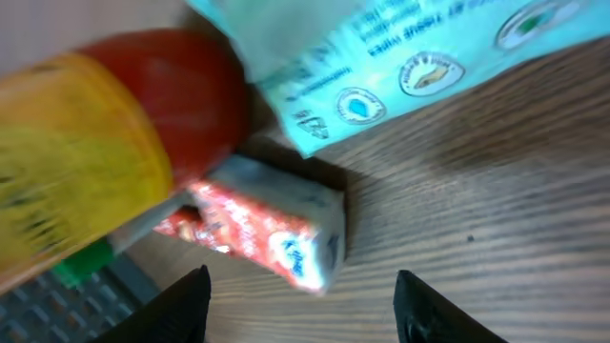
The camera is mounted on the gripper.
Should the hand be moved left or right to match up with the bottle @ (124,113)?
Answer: left
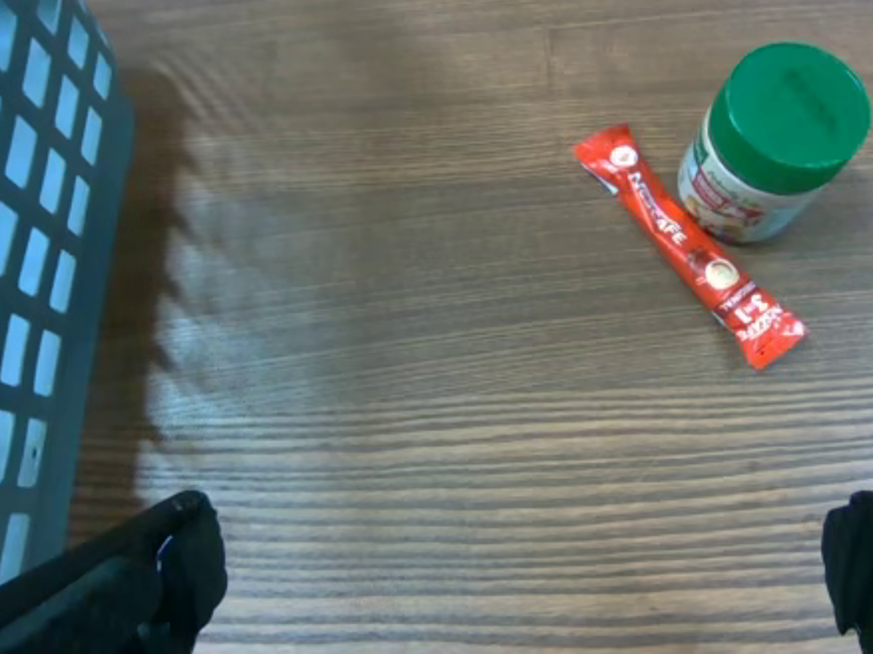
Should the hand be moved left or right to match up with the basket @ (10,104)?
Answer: left
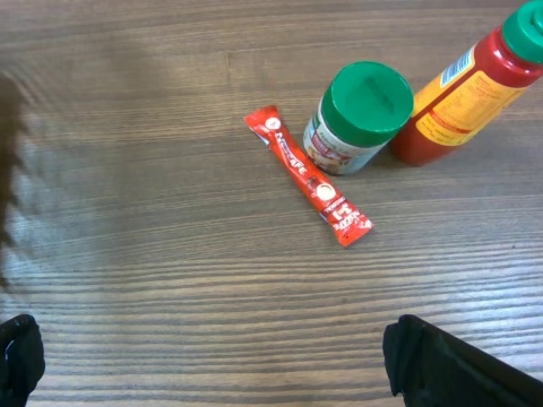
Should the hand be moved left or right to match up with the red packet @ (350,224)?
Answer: right
